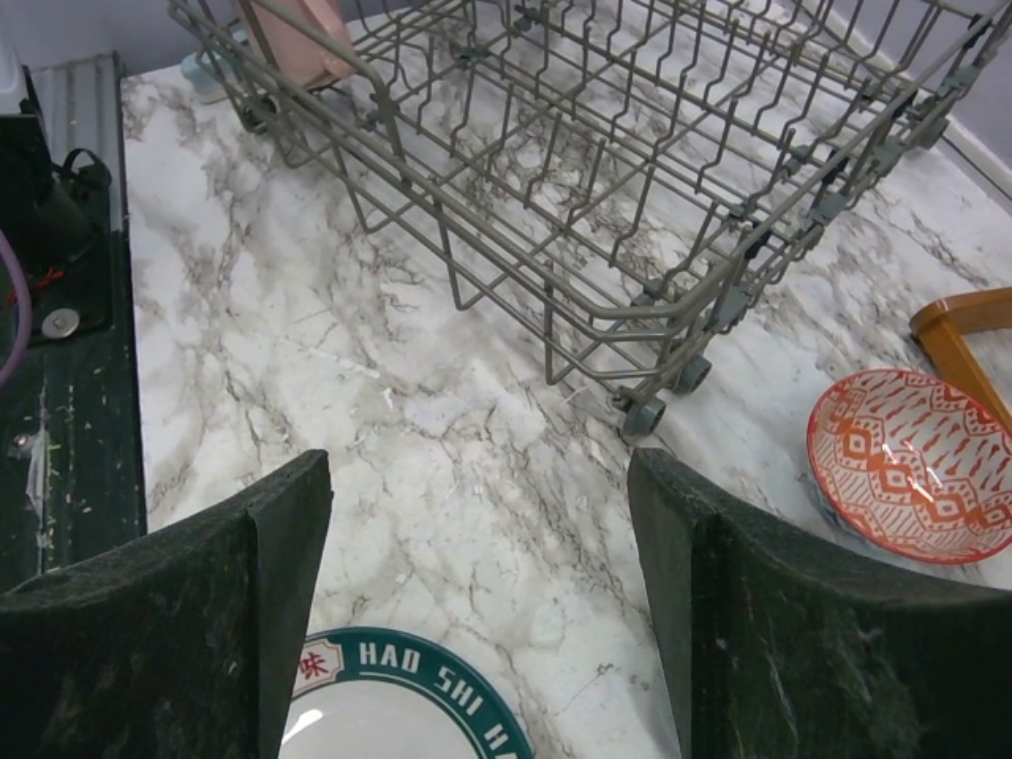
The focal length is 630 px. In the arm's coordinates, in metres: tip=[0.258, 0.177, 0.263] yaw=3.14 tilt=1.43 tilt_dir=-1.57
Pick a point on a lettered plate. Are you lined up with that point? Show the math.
Lettered plate: pixel (381, 694)
Spot straight below the gripper: (508, 636)
Gap right in the image ~ -0.070 m
Gap up in the image ~ -0.031 m
Image right, in the arm's axes = (cos(yaw), sin(yaw)) = (cos(3.14), sin(3.14)) = (-1.000, 0.002)
Image up, in the arm's axes = (-sin(yaw), cos(yaw)) = (-0.002, -1.000)
Move = gap right * image right + gap up * image up = -0.070 * (-1.000, 0.002) + (-0.031) * (-0.002, -1.000) = (0.070, 0.031) m
Goal = tip + move = (0.258, 0.177) + (0.070, 0.031) = (0.328, 0.208) m
Length of the move = sqrt(0.070**2 + 0.031**2) = 0.077 m
Lined up (within 0.02 m)? 0.077 >= 0.02, so no
